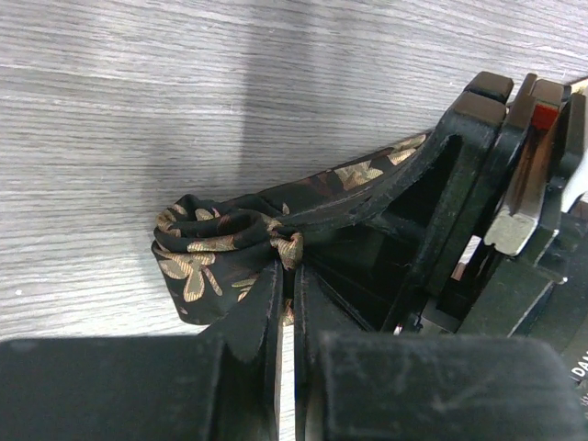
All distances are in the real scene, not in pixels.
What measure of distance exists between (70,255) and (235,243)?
0.229ft

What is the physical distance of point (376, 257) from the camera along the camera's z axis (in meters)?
0.134

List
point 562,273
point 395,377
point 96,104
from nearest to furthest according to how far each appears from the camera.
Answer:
1. point 395,377
2. point 562,273
3. point 96,104

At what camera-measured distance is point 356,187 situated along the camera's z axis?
0.616 feet

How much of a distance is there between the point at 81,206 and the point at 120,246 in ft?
0.076

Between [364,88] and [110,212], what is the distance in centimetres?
13.0

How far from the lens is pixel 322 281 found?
14.5 cm

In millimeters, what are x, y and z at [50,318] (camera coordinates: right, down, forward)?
(-101, 41, 163)

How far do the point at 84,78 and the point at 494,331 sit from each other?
0.494 ft

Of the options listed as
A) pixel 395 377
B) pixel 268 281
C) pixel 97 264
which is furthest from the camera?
pixel 97 264

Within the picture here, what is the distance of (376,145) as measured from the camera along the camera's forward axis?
0.212 m

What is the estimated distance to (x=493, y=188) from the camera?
0.089 metres

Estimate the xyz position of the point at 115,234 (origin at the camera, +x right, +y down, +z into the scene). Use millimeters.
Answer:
(-74, 6, 164)

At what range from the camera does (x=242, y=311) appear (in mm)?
93

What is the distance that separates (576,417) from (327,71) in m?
0.174

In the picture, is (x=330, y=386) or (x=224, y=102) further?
(x=224, y=102)

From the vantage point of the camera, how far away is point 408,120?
0.709 ft

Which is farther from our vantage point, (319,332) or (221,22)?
(221,22)

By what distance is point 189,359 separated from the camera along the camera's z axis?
0.033 meters

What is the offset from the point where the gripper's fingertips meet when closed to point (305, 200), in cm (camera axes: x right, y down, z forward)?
(0.8, -2.8, 3.6)

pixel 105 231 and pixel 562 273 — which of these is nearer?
pixel 562 273

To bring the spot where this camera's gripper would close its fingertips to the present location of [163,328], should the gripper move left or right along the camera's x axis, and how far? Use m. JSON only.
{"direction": "left", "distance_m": 0.060}

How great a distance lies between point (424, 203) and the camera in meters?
0.106

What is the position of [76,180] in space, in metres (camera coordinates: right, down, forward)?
(-0.082, -0.015, 0.150)

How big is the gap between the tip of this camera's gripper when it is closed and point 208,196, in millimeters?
54

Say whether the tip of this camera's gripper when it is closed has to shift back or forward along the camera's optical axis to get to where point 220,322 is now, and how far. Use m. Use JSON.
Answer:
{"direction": "back", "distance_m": 0.062}

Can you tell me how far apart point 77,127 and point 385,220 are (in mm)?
114
